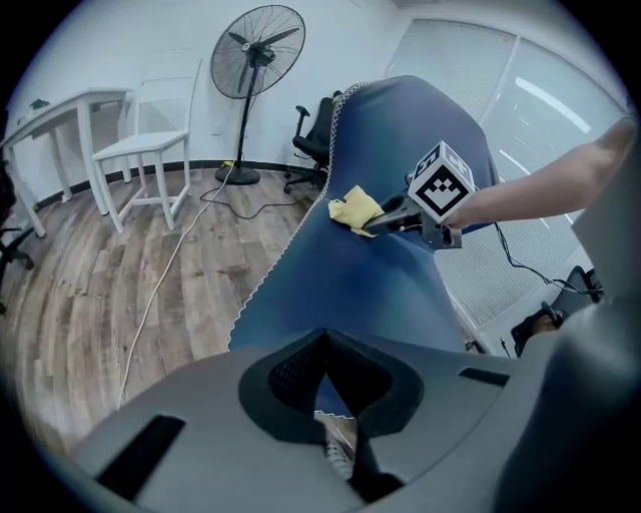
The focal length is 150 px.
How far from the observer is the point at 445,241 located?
0.21 meters

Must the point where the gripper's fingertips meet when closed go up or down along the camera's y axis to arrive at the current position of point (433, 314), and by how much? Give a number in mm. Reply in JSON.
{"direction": "down", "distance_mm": 55}

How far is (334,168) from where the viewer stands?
31.4cm

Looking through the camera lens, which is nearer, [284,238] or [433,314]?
[433,314]

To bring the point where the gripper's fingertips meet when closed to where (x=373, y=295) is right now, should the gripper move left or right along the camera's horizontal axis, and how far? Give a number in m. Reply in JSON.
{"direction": "right", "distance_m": 0.069}

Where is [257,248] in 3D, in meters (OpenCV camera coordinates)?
(-0.314, -0.033, 0.727)

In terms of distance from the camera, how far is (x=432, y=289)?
28.1 cm

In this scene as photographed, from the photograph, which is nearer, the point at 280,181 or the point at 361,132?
the point at 361,132

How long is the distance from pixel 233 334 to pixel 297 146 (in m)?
1.30

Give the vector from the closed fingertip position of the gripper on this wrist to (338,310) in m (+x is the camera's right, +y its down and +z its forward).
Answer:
(0.013, 0.012, 0.064)

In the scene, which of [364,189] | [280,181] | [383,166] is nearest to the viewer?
[383,166]

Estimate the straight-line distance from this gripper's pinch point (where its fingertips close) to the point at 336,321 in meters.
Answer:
0.06

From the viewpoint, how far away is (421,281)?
0.928 ft

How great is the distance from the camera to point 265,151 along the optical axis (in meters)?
1.34

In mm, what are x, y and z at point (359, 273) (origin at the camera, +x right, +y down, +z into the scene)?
(60, 27, 230)

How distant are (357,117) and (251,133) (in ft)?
4.81

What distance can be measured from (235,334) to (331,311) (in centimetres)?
10.3

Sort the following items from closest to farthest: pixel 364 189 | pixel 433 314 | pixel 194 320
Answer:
pixel 433 314 → pixel 364 189 → pixel 194 320

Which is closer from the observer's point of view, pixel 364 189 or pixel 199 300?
pixel 364 189

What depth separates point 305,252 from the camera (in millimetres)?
219

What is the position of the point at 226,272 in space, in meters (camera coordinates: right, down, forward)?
(-0.397, 0.070, 0.581)

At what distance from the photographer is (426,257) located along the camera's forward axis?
1.188ft

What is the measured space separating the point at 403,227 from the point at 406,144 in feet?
0.61

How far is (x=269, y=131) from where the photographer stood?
120.1 cm

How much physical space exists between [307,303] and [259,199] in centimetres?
107.8

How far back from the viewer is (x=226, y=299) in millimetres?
508

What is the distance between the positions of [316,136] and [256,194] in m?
0.85
